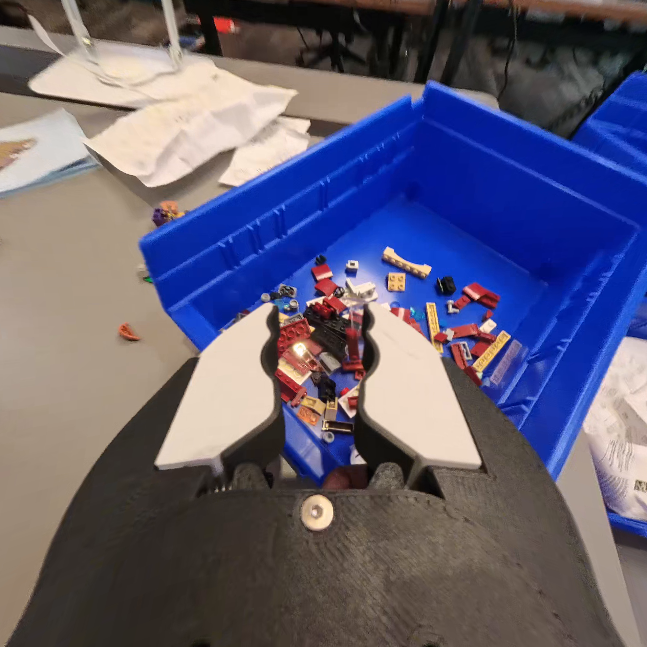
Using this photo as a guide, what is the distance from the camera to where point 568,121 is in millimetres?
2047

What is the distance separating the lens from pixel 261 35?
2558 millimetres

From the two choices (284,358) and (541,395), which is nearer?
(541,395)

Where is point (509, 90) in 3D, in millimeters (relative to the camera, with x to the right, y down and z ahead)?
(1542, -1933, 2268)

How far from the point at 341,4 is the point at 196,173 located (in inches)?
54.47

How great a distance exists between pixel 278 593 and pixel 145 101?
55.3cm

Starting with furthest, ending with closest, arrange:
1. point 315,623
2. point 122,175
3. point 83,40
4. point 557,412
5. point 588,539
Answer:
point 83,40, point 122,175, point 588,539, point 557,412, point 315,623

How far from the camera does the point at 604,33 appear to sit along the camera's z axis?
1132mm

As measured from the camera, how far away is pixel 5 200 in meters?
0.293

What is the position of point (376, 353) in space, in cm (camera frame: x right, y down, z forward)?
(1.8, 1.0, 9.5)

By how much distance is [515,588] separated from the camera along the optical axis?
0.135 ft

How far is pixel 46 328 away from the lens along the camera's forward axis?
0.229m

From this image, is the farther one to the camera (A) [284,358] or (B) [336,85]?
(B) [336,85]

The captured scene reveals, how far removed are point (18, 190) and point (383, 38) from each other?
1.589 m

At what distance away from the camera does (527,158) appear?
0.223 metres

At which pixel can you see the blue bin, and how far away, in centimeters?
(244,245), 19.9 centimeters

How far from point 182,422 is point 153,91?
531mm

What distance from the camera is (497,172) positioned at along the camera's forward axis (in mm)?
244
